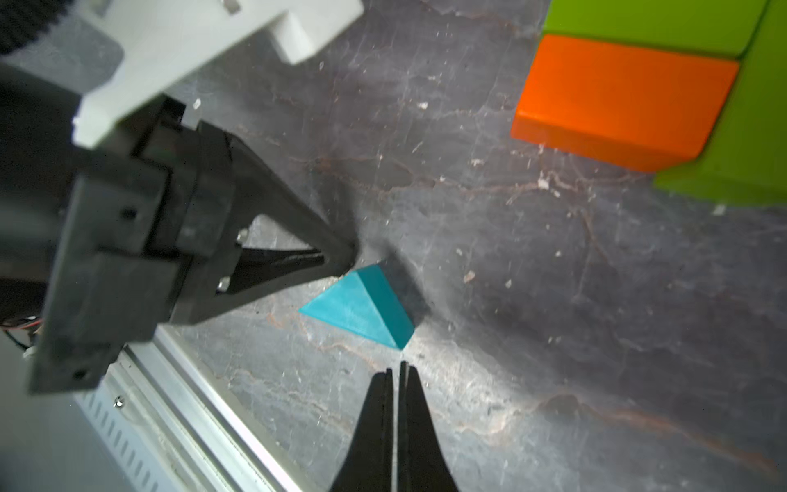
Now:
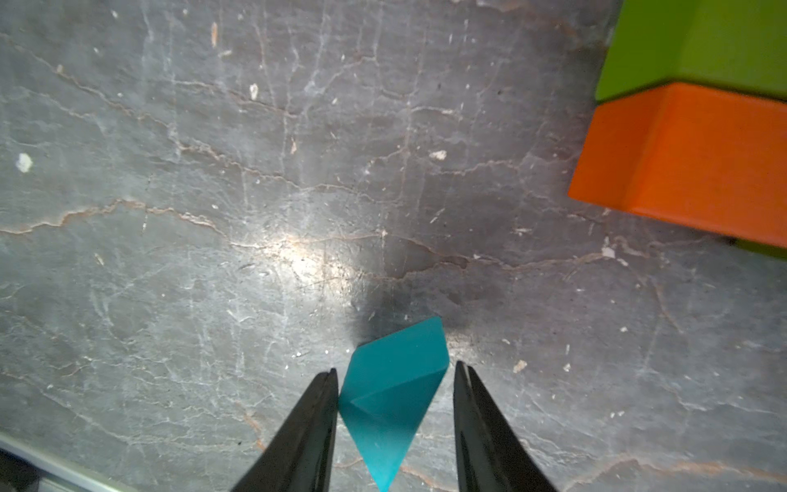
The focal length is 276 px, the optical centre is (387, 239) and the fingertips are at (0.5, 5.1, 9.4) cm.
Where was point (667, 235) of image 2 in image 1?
[593, 172]
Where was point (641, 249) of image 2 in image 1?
[570, 183]
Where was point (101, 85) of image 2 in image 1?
[246, 61]
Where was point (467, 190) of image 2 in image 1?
[439, 130]
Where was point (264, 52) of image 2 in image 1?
[331, 44]
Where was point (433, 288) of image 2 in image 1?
[409, 201]
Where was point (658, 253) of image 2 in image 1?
[585, 188]
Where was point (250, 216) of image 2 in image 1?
[303, 141]
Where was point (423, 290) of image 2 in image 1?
[402, 202]
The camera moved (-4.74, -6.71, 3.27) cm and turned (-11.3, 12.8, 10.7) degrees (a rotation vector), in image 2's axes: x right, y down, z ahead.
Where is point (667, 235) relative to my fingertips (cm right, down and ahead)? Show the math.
In image 1: (593, 172)
Lens distortion: small
Without the rotation = (593, 172) rotated by (11.3, -12.8, -10.7) degrees = (502, 93)
Parallax in x = 502 − 667 = -165 px
Pixels from centre = 502 − 387 = 115 px
Depth = (focal length × move right − pixels from centre × move ahead) ÷ parallax = (276 × (-4.74) − 115 × 3.27) ÷ (-165) = (-1308.24 − 376.05) ÷ (-165) = -1684.29 ÷ (-165) = 10.2 cm
Right of the camera = (x − centre x) × depth ÷ focal length = (667 − 387) × 10.2 ÷ 276 = 10.3 cm
Down from the camera = (y − centre y) × depth ÷ focal length = (235 − 239) × 10.2 ÷ 276 = -0.1 cm
From the fingertips = (right, down, depth) − fingertips = (10.3, -0.1, 10.2) − (0.5, 5.1, 9.4) = (9.8, -5.2, 0.8) cm
Between the fingers? no
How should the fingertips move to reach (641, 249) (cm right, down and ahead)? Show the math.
In image 1: (570, 183)
Lens distortion: small
Without the rotation = (570, 183) rotated by (11.3, -12.8, -10.7) degrees = (483, 106)
Parallax in x = 483 − 641 = -158 px
Pixels from centre = 483 − 387 = 96 px
Depth = (focal length × move right − pixels from centre × move ahead) ÷ parallax = (276 × (-4.74) − 96 × 3.27) ÷ (-158) = (-1308.24 − 313.92) ÷ (-158) = -1622.16 ÷ (-158) = 10.3 cm
Right of the camera = (x − centre x) × depth ÷ focal length = (641 − 387) × 10.3 ÷ 276 = 9.5 cm
Down from the camera = (y − centre y) × depth ÷ focal length = (249 − 239) × 10.3 ÷ 276 = 0.4 cm
From the fingertips = (right, down, depth) − fingertips = (9.5, 0.4, 10.3) − (0.5, 5.1, 9.4) = (9.0, -4.7, 0.9) cm
Between the fingers? no
